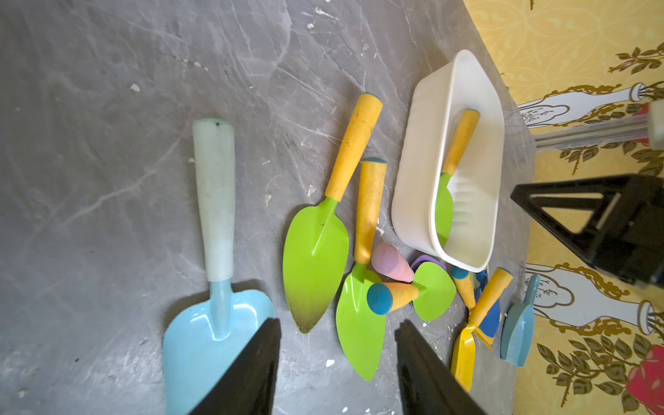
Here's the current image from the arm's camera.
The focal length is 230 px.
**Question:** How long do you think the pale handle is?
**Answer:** Somewhere around 103 millimetres.

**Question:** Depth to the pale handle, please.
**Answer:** Close to 155 millimetres.

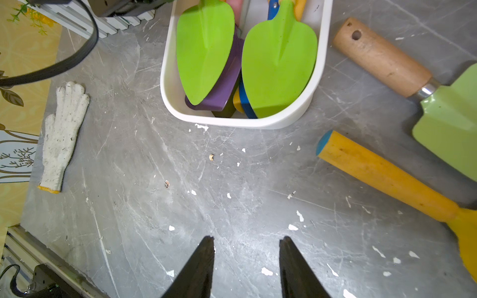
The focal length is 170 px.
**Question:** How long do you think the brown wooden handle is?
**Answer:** Somewhere around 87 millimetres.

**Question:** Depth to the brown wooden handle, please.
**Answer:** Close to 137 millimetres.

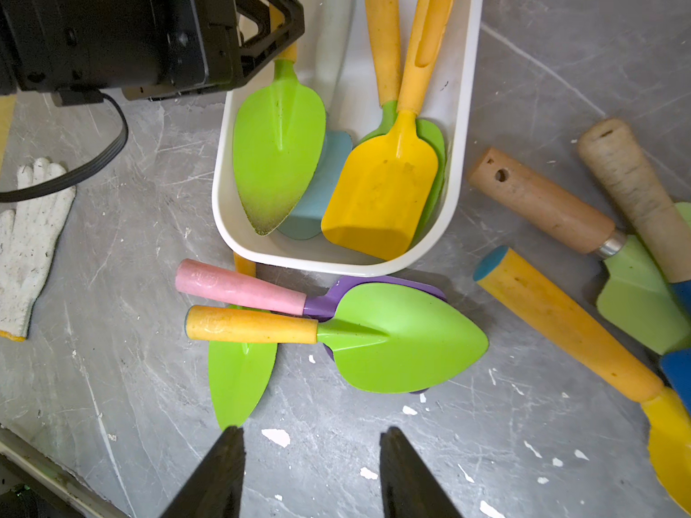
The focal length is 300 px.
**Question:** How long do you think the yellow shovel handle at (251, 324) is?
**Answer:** Somewhere around 99 millimetres.

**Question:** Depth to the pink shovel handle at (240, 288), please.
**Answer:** Close to 233 millimetres.

